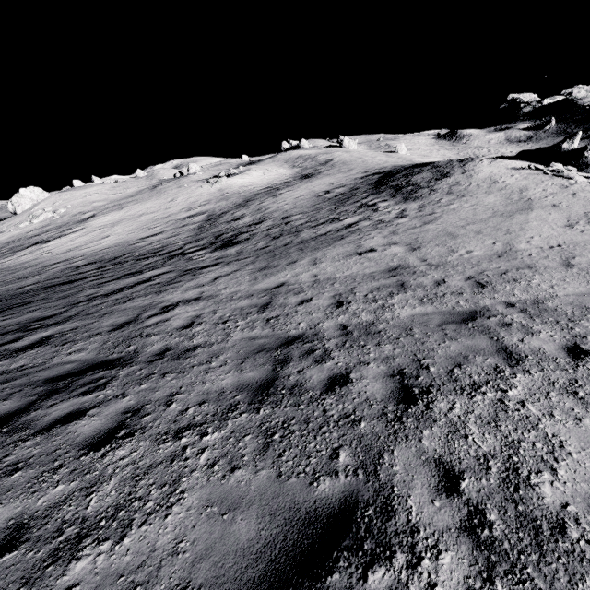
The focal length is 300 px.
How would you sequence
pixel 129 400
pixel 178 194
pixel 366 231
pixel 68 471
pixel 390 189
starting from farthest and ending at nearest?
pixel 178 194
pixel 390 189
pixel 366 231
pixel 129 400
pixel 68 471

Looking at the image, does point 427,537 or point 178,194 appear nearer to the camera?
point 427,537

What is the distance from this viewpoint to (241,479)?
312cm

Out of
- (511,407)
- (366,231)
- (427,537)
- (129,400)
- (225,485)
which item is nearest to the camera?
(427,537)

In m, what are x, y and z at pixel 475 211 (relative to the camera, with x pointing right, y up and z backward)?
(9.54, 4.42, -15.62)

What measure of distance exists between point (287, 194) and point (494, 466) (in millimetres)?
31255

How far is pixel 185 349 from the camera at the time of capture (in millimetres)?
6633

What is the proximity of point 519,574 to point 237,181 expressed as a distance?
44.1 meters

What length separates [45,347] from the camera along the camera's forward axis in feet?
24.9

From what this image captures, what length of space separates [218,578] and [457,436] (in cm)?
275

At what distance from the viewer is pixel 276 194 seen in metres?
32.2

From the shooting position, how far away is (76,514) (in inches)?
113

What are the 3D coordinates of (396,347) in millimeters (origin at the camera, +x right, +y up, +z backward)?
(1953, -999, -5656)

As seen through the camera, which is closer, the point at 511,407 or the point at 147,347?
the point at 511,407

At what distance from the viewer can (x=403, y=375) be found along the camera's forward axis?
4.68 meters

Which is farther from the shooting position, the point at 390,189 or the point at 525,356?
the point at 390,189

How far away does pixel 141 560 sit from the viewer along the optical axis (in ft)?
8.00

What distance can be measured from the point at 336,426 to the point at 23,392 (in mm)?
5744

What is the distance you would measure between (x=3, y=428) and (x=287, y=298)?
21.3 ft

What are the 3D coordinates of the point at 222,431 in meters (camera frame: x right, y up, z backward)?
(-0.95, -1.80, -3.87)

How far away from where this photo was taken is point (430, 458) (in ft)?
10.2

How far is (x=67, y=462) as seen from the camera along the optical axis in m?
3.54

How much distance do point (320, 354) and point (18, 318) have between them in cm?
1111
